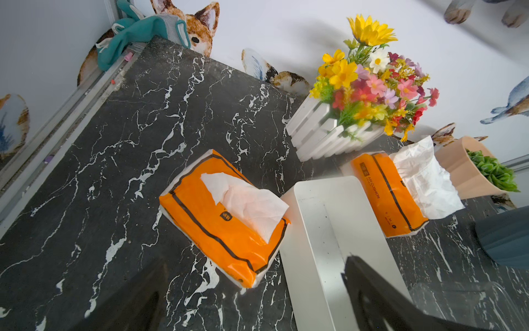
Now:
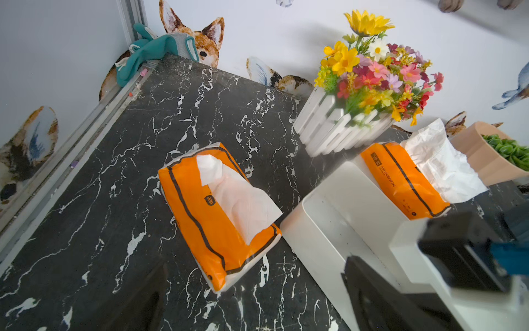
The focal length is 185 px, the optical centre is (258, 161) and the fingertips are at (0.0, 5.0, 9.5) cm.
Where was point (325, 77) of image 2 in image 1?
[321, 89]
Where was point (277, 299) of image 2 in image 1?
[256, 306]
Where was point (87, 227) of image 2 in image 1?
[62, 232]
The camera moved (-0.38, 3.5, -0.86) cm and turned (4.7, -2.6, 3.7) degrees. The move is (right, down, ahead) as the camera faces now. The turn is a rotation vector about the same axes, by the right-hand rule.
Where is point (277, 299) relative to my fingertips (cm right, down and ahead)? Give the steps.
Match in image 1: (256, 306)
Lens distortion: small
With the camera's turn undone = (256, 306) rotated by (-4.7, 2.6, -3.7) degrees = (275, 332)
Shift in y = 332 - 299 = 33 px
Pixels from centre = 332 - 161 = 171 px
Depth = (focal length * move down - pixels from centre * move ahead) / shift = (185 * 3.5 - 171 * (-0.86)) / 33 = (647.5 - (-147.06)) / 33 = 794.56 / 33 = 24.1 cm
Right of the camera ~ 2.5 cm
Down from the camera ~ 16.8 cm
From the fingertips = (right, down, depth) - fingertips = (2.5, 16.8, 24.1) - (0.0, 5.0, 9.5) = (2.5, 11.8, 14.6) cm
If I closed now, would that point be between the fingertips? no
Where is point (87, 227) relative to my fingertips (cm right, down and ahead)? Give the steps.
Match in image 1: (62, 232)
Lens distortion: small
With the camera's turn undone = (62, 232) rotated by (-4.7, 2.6, -3.7) degrees = (78, 259)
Shift in y = 259 - 227 = 32 px
Pixels from centre = 259 - 161 = 98 px
Depth = (focal length * move down - pixels from centre * move ahead) / shift = (185 * 3.5 - 98 * (-0.86)) / 32 = (647.5 - (-84.28)) / 32 = 731.78 / 32 = 22.9 cm
Right of the camera ~ -21.3 cm
Down from the camera ~ 7.7 cm
From the fingertips = (right, down, depth) - fingertips = (-21.3, 7.7, 22.9) - (0.0, 5.0, 9.5) = (-21.3, 2.7, 13.4) cm
If I closed now, would that point be between the fingertips? no
